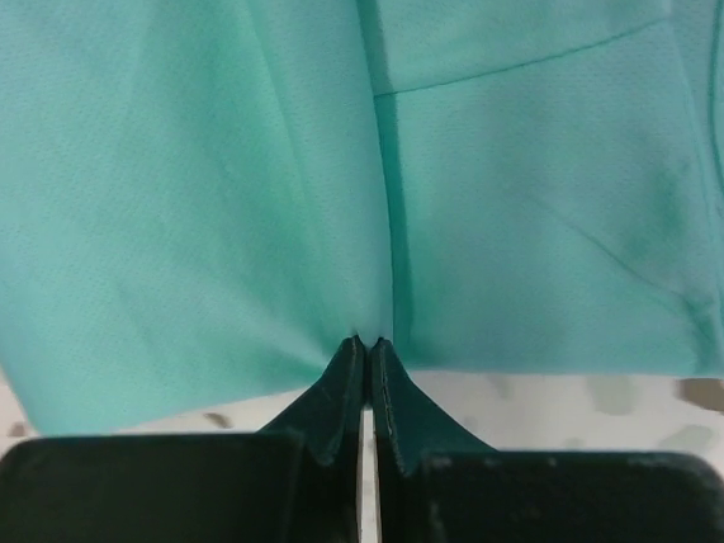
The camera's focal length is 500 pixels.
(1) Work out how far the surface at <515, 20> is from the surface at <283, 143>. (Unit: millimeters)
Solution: 67 mm.
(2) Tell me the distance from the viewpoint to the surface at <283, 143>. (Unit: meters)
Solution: 0.142 m.
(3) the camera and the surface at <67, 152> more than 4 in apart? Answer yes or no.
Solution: Yes.
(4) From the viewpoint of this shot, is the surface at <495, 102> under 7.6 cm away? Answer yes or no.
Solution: No.
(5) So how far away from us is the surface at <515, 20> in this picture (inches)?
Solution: 4.7 in.
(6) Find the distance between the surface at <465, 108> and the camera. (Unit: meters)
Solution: 0.131 m.
